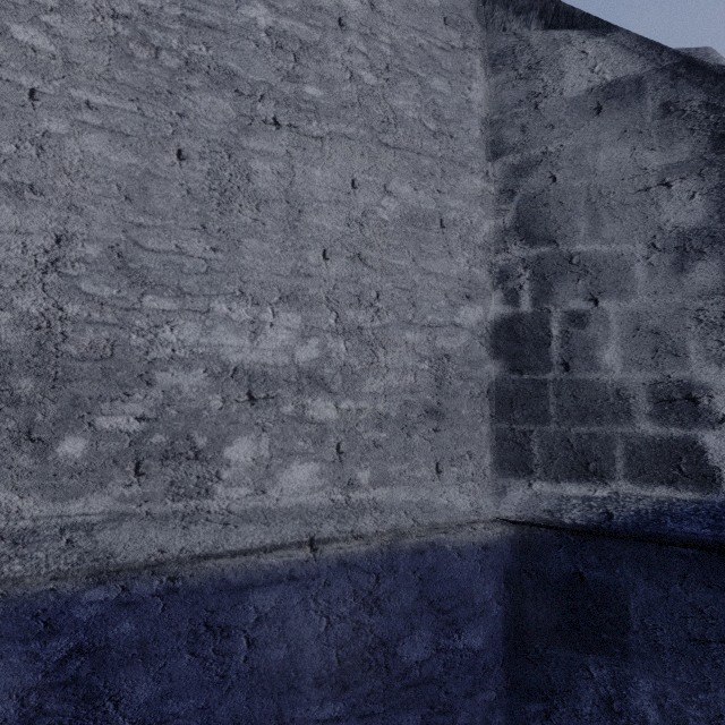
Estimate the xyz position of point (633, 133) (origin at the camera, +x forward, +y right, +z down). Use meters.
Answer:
(2.35, 1.76, -1.49)

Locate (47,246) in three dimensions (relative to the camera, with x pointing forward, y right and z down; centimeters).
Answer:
(168, -146, -54)

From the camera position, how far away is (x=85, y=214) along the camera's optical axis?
5.74 ft

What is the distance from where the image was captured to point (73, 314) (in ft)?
5.52

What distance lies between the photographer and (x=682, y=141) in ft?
7.34

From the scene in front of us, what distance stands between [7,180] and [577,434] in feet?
10.7

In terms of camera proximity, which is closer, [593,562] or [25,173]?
[25,173]

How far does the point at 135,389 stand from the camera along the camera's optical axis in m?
1.73

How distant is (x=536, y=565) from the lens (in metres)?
2.14

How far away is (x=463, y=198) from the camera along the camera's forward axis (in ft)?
8.46

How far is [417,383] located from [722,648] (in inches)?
77.8

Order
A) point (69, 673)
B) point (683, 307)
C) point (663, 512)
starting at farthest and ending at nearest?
1. point (683, 307)
2. point (663, 512)
3. point (69, 673)

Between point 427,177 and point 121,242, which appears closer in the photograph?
point 121,242

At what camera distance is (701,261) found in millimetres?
2115

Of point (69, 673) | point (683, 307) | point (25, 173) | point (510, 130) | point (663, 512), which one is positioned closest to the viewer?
point (69, 673)

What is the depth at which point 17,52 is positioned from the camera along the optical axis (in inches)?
68.1

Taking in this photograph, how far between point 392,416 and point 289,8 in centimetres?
262

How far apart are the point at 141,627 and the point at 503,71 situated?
4.05 m

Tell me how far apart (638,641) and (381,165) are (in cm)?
310

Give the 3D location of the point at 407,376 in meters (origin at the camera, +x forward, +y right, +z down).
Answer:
(2.25, 0.28, 0.09)

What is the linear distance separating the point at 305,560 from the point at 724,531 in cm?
209

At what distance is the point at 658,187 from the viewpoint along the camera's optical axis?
7.39ft

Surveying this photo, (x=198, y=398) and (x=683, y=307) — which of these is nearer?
(x=198, y=398)
